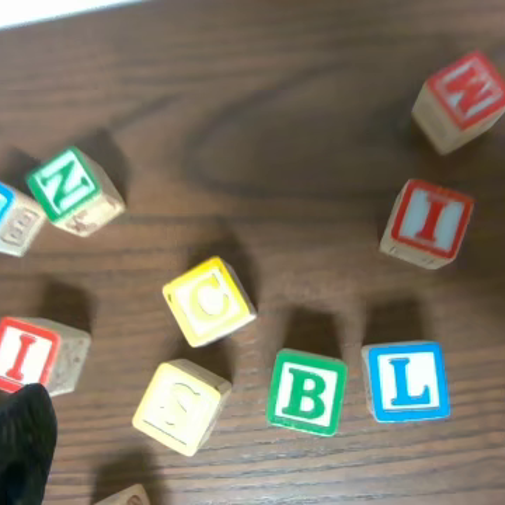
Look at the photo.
- Select right or left: which side of the gripper is the red-lettered block at (x=465, y=98) on in the image?
[A] right [B] left
- [A]
- What horizontal direction, left or right, takes the yellow cube at (x=206, y=296) to the red-lettered block at (x=465, y=98) in this picture?
[A] left [B] right
- [B]
- To line up with the green block at (x=309, y=373), should the gripper slide right or left?
[A] right [B] left
- [A]
- For reaching the red-lettered block at (x=465, y=98), does the yellow cube at (x=206, y=296) go up or down in the picture?
[A] down [B] up
- [B]
- As the frame is displayed, does the red-lettered block at (x=465, y=98) sit down or up from the green block at (x=309, y=373)?
[A] down [B] up
- [B]
